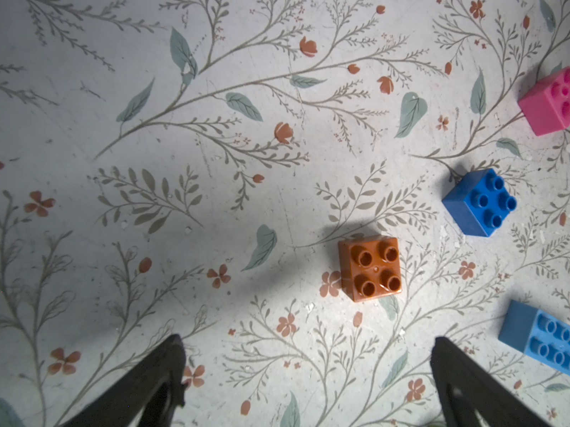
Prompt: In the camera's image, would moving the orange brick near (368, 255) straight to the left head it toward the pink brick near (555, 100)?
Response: no

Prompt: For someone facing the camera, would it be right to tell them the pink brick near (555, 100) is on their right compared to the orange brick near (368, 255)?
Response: no

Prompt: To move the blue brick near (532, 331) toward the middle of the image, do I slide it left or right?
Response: left

